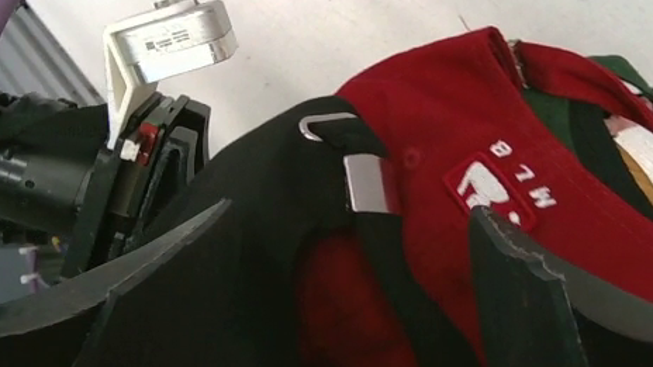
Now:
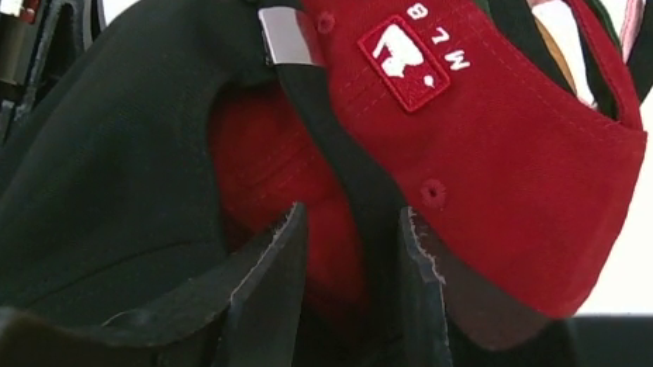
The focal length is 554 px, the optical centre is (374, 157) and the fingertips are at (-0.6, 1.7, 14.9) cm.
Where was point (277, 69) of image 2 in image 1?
[356, 217]
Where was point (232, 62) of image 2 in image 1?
[317, 207]
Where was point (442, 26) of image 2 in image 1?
[526, 163]
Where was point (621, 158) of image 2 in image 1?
out of view
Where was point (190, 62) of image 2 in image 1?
[278, 207]
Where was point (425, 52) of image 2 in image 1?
[510, 189]
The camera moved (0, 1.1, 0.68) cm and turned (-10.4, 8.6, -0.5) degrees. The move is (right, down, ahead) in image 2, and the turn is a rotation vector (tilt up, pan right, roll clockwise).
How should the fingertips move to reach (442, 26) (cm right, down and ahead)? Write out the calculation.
In image 1: (526, 163)
Lens distortion: small
Corrected for the turn = (526, 163) rotated by (10.4, -8.6, 0.5) degrees = (441, 64)
Disparity in y = 64 − 26 = 38 px
Pixels from centre = 64 − 157 = -93 px
Depth = (focal length × move down − pixels from centre × move ahead) / disparity = (554 × 1.1 − (-93) × 0.68) / 38 = (609.4 − (-63.24)) / 38 = 672.64 / 38 = 17.7 cm
Right of the camera = (x − centre x) × depth / focal length = (442 − 374) × 17.7 / 554 = 2.2 cm
Down from the camera = (y − centre y) × depth / focal length = (26 − 157) × 17.7 / 554 = -4.2 cm
Offset = (right, down, depth) − fingertips = (2.2, -4.2, 17.7) − (-0.6, 1.7, 14.9) = (2.8, -5.9, 2.8) cm
If I closed now, would that point be between the fingertips? no
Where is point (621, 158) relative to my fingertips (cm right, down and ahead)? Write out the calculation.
In image 1: out of view, so can't triangulate
Estimated depth ≈ 17.5 cm
Right of the camera = (x − centre x) × depth / focal length = (621 − 374) × 17.5 / 554 = 7.8 cm
Down from the camera = (y − centre y) × depth / focal length = (158 − 157) × 17.5 / 554 = 0.0 cm
Offset = (right, down, depth) − fingertips = (7.8, 0.0, 17.5) − (-0.6, 1.7, 14.9) = (8.4, -1.7, 2.6) cm
If I closed now, would that point be between the fingertips? no
